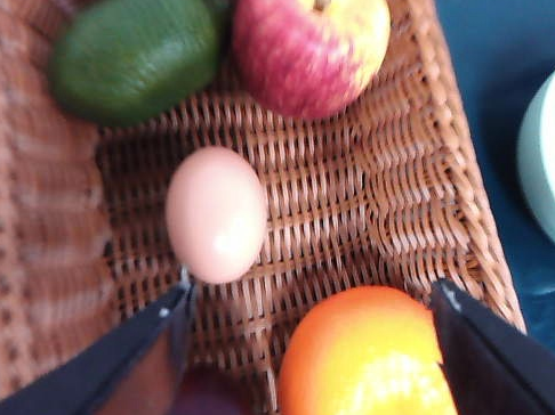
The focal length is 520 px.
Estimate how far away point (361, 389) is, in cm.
19.5
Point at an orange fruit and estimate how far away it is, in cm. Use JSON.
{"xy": [367, 368], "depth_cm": 19.8}
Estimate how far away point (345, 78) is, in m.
0.22
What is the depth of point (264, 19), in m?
0.21
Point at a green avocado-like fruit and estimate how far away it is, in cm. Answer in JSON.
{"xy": [138, 48], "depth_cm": 20.7}
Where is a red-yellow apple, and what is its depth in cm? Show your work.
Position in the image: (312, 32)
Edges: (236, 7), (383, 59)
Apparent size = √((383 - 236)² + (59 - 7)²) = 156 px
Actual size ≈ 6.7 cm
Distance from the camera = focal length × actual size / apparent size = 520 × 6.7 / 156 = 22.3 cm
